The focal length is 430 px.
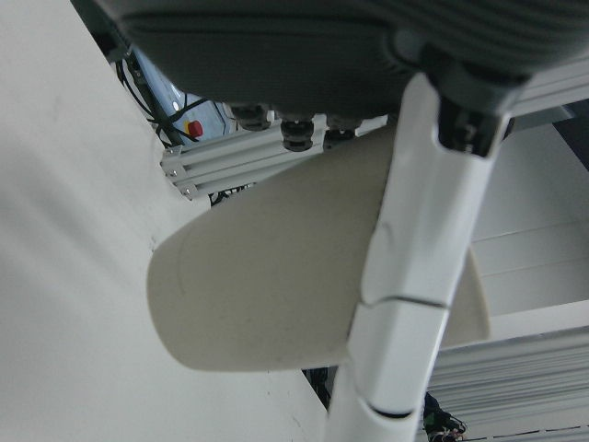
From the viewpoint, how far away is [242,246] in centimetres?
12.1

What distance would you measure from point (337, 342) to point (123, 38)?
1.826ft

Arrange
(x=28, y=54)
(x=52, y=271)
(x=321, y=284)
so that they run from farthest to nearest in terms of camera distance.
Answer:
(x=28, y=54)
(x=52, y=271)
(x=321, y=284)

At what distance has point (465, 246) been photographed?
8.0cm

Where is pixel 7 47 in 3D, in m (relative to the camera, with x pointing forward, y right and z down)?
(0.329, -0.224, -0.133)

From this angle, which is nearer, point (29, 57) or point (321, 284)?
point (321, 284)

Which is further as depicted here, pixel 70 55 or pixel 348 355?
pixel 70 55

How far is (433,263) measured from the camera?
8.0 centimetres

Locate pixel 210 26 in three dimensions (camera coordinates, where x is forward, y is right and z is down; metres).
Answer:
(0.073, -0.015, -0.033)

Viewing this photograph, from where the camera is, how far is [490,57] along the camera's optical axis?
0.204 ft

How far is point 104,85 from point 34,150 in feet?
0.462

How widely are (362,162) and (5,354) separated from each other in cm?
27.8

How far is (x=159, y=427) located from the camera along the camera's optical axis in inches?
16.07

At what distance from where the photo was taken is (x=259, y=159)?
518 millimetres

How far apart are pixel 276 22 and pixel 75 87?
0.395 meters

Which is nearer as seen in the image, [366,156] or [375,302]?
[375,302]

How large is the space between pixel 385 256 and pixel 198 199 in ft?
1.772

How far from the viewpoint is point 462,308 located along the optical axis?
0.355ft

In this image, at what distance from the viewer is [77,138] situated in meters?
0.385

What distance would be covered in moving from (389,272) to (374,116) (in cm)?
3.7

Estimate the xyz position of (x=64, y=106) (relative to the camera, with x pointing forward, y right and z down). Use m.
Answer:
(0.378, -0.206, -0.100)

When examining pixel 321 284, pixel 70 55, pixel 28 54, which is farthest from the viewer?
pixel 70 55

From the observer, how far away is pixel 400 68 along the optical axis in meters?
0.079
